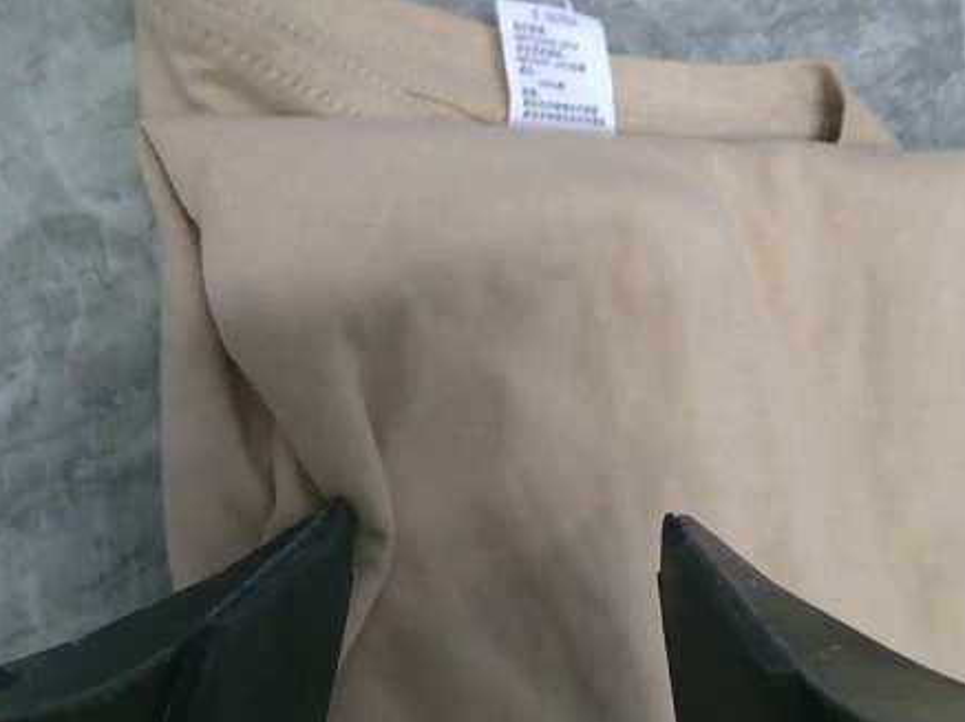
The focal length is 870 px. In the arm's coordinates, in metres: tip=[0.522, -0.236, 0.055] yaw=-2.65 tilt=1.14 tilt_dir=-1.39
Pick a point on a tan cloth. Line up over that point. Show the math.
Tan cloth: pixel (769, 323)
Where the gripper would land: (476, 531)
Offset right in the picture: about 0.073 m
Offset up in the picture: about 0.049 m
Picture right, in the arm's axes = (cos(yaw), sin(yaw)) = (cos(-2.65), sin(-2.65)) = (-0.882, -0.472)
Picture up, in the arm's axes = (-sin(yaw), cos(yaw)) = (0.472, -0.882)
Move = offset right * picture right + offset up * picture up = 0.073 * (-0.882, -0.472) + 0.049 * (0.472, -0.882) = (-0.041, -0.078) m
Target = tip + move = (0.522, -0.236) + (-0.041, -0.078) = (0.481, -0.314) m
Length of the move = sqrt((-0.041)^2 + (-0.078)^2) = 0.088 m
Lined up to begin with (within 0.02 m)? 0.088 >= 0.02, so no
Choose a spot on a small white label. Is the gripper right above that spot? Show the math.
Small white label: pixel (553, 47)
Where the gripper would land: (476, 531)
Offset right in the picture: about 0.025 m
Offset up in the picture: about 0.112 m
Picture right, in the arm's axes = (cos(yaw), sin(yaw)) = (cos(-2.65), sin(-2.65)) = (-0.882, -0.472)
Picture up, in the arm's axes = (-sin(yaw), cos(yaw)) = (0.472, -0.882)
Move = offset right * picture right + offset up * picture up = 0.025 * (-0.882, -0.472) + 0.112 * (0.472, -0.882) = (0.031, -0.111) m
Target = tip + move = (0.522, -0.236) + (0.031, -0.111) = (0.553, -0.347) m
Length of the move = sqrt(0.031^2 + (-0.111)^2) = 0.115 m
Lined up (within 0.02 m)? 0.115 >= 0.02, so no
